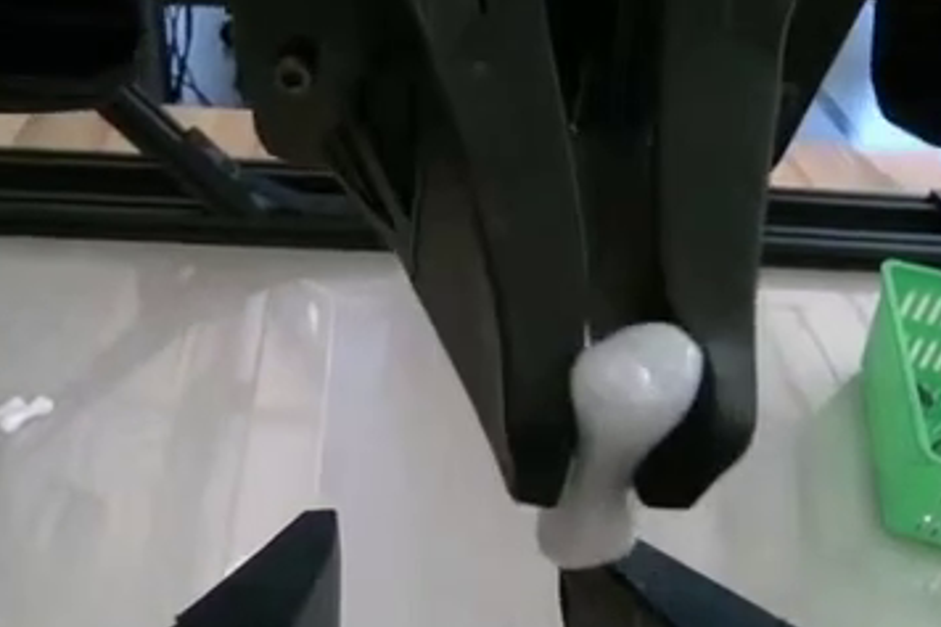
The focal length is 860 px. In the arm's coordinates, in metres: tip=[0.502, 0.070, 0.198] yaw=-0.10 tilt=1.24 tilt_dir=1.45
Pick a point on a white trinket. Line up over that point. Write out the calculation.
White trinket: at (611, 435)
Going straight down, the gripper lands at: (471, 558)
Offset right in the image ~ 0.003 m
Offset up in the image ~ -0.025 m (measured in the arm's xy plane; from this camera angle, the point appears above the landing spot)
Image right, in the arm's axes = (cos(yaw), sin(yaw)) = (cos(-0.10), sin(-0.10)) = (0.995, -0.100)
Image up, in the arm's axes = (-sin(yaw), cos(yaw)) = (0.100, 0.995)
Move = offset right * image right + offset up * image up = 0.003 * (0.995, -0.100) + (-0.025) * (0.100, 0.995) = (0.000, -0.025) m
Goal = tip + move = (0.502, 0.070) + (0.000, -0.025) = (0.502, 0.045) m
Distance to move = sqrt(0.000**2 + (-0.025)**2) = 0.025 m
Lined up before moving (within 0.02 m)? 0.025 >= 0.02, so no
